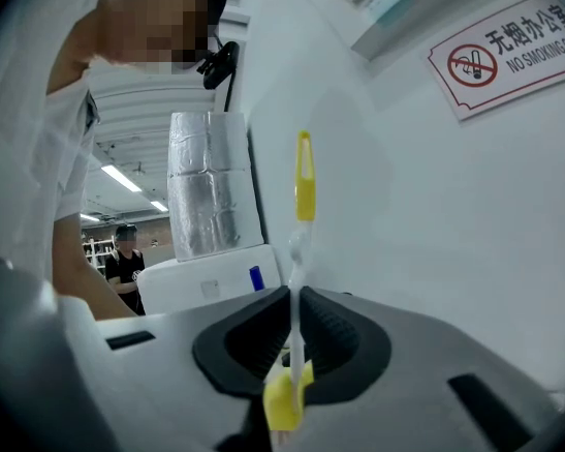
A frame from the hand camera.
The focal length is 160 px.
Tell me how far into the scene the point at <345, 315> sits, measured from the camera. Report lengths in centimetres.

6.8

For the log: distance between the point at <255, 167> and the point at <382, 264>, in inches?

25.4

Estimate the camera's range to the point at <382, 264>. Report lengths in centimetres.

22.9

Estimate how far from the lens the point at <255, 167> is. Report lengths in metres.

0.691

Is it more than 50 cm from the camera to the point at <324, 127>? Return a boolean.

false

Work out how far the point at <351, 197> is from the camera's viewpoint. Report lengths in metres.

0.267

